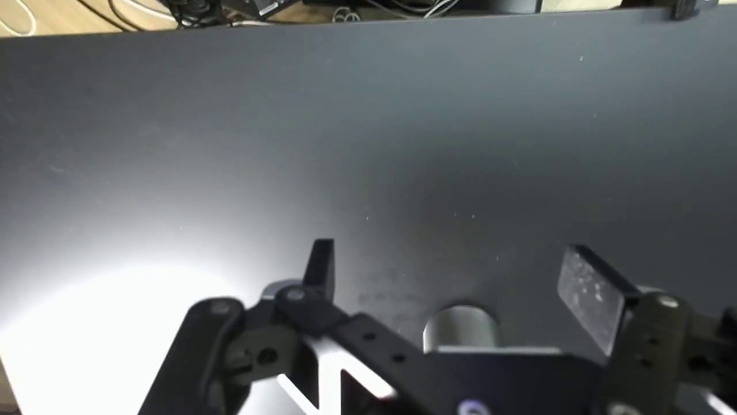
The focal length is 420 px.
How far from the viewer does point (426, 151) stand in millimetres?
466

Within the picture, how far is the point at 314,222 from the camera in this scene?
0.509 metres

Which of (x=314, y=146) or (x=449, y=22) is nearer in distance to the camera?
(x=449, y=22)

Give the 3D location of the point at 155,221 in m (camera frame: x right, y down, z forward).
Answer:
(-0.274, 0.015, 0.537)

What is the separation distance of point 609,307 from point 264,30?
42.8 cm

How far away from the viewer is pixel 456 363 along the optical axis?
88 millimetres

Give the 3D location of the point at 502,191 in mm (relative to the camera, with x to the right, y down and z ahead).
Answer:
(147, -20, 470)

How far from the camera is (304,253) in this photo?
52.5 cm

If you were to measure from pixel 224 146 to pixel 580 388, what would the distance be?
0.473m

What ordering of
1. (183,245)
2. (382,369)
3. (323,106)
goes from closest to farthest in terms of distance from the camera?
(382,369), (323,106), (183,245)

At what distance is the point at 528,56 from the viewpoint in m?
0.423

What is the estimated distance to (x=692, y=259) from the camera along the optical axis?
472mm

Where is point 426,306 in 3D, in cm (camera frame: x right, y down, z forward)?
(7.0, 12.1, 52.9)

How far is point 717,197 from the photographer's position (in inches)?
17.58

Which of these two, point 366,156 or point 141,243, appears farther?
point 141,243

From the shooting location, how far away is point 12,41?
0.490 m

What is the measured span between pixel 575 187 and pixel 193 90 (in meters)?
0.437

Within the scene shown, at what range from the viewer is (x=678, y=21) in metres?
0.398

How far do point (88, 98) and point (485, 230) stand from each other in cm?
48.9

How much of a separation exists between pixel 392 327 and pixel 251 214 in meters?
0.229

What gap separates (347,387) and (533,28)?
41.8cm

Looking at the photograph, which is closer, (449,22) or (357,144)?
(449,22)

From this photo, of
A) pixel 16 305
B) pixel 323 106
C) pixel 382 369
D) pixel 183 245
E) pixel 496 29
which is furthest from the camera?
pixel 16 305
